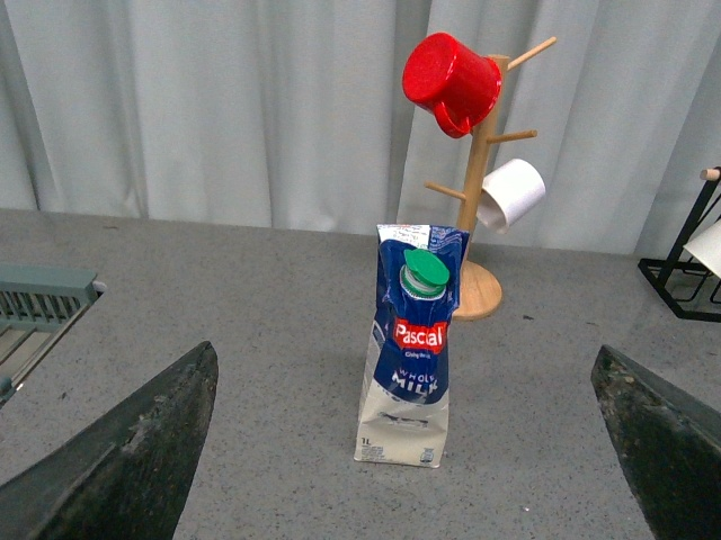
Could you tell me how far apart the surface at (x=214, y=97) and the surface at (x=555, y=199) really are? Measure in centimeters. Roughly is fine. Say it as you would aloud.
fifty-two centimetres
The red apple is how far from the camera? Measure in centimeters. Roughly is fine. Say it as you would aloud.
not in view
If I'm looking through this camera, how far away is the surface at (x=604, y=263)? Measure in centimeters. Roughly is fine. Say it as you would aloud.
seventy centimetres
